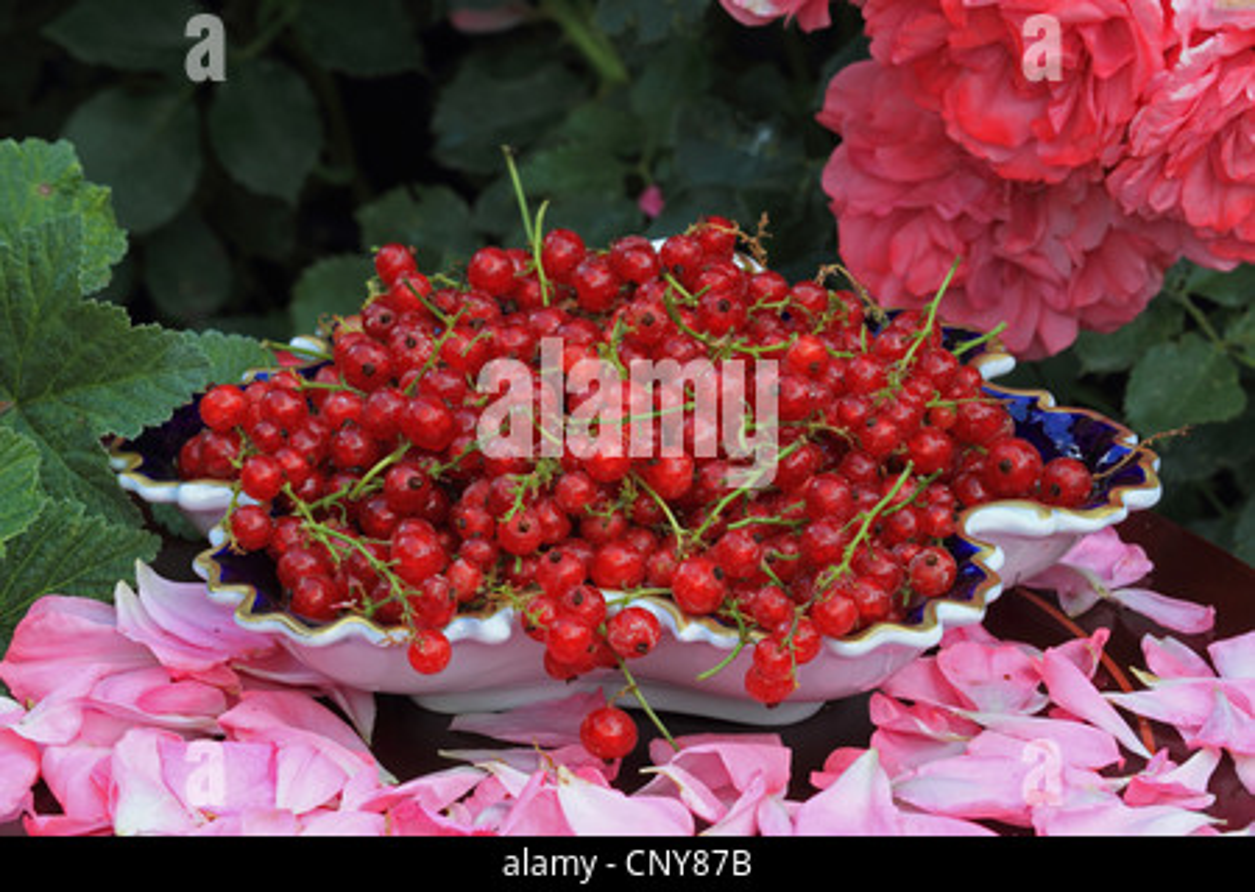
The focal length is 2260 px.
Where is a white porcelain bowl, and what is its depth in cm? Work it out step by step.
Position in the image: (684, 636)
Endpoints: (241, 620), (1153, 503)
Size in pixels = √((1153 − 241)² + (620 − 503)²) = 919 px
True size ≈ 17.8 cm
Depth = focal length × true size ÷ size in pixels = 2260 × 17.8 ÷ 919 = 43.8 cm
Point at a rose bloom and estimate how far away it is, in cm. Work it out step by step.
Position in the image: (980, 227)
Endpoints: (818, 118), (1139, 310)
Size in pixels = √((1139 − 818)² + (310 − 118)²) = 374 px
True size ≈ 9.0 cm
Depth = focal length × true size ÷ size in pixels = 2260 × 9.0 ÷ 374 = 54.4 cm
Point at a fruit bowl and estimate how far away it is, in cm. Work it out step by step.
Position in the image: (617, 511)
Endpoints: (132, 486), (1153, 478)
Size in pixels = √((1153 − 132)² + (486 − 478)²) = 1021 px
True size ≈ 19.9 cm
Depth = focal length × true size ÷ size in pixels = 2260 × 19.9 ÷ 1021 = 44.0 cm
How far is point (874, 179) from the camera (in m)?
0.546
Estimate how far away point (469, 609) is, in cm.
43.1
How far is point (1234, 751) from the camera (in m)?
0.439
